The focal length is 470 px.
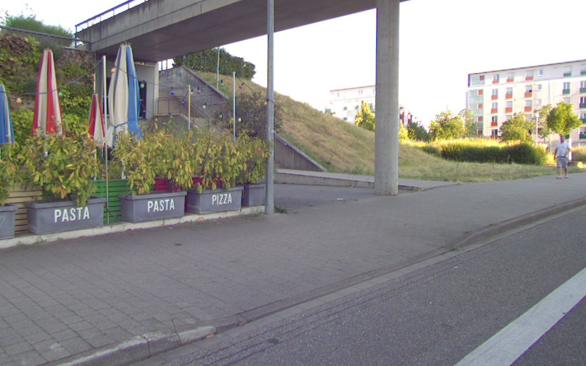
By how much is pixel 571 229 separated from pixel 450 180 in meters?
7.65

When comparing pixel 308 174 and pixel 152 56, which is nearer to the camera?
pixel 308 174

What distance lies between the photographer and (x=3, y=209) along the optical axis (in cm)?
556

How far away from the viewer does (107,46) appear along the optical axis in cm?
1954

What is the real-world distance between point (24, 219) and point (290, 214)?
14.9 ft

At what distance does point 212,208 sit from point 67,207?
104 inches

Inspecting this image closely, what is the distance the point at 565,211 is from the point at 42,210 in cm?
1052

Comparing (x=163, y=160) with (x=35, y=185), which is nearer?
(x=35, y=185)

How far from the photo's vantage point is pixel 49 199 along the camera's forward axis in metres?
6.27

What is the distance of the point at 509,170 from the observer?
864 inches

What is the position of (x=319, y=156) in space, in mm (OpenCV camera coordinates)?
(1138, -1162, 21664)

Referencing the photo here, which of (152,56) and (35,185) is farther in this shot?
(152,56)

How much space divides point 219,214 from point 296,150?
13.0 m

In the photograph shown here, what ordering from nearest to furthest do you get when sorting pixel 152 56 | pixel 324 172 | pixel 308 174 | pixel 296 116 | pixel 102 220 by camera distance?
pixel 102 220 → pixel 308 174 → pixel 324 172 → pixel 152 56 → pixel 296 116

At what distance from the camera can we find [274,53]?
29.0 feet

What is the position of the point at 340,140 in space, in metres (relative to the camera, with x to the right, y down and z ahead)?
(2.53, -2.28, 26.31)

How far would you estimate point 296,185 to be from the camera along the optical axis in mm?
15301

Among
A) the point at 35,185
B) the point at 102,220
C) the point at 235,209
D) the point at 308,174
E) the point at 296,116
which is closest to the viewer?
the point at 35,185

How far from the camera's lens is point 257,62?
3172cm

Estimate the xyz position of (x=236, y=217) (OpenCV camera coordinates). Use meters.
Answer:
(-1.01, 0.59, 8.38)

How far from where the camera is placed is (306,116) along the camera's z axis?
28.4m

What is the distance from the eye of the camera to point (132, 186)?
752 cm

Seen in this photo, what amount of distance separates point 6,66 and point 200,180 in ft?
46.2
